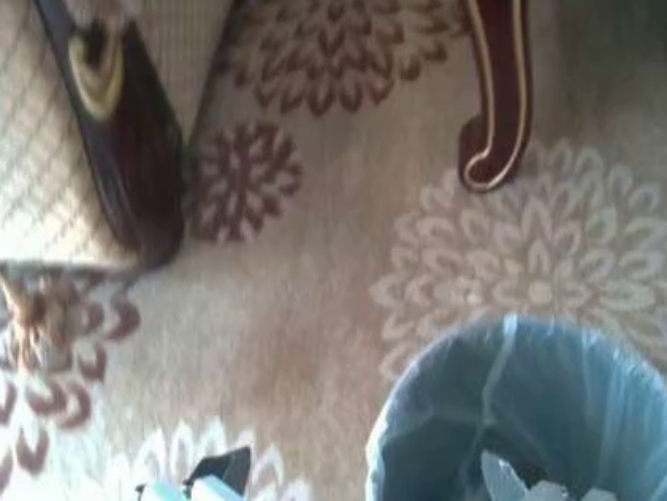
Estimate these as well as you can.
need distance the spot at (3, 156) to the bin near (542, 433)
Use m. 0.682 m.
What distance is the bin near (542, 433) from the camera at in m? 0.470 m.
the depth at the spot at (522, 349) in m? 0.415 m.
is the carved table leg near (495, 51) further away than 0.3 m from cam Yep.
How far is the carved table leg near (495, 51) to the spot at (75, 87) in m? 0.509 m.
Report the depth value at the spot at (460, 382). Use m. 0.437 m.
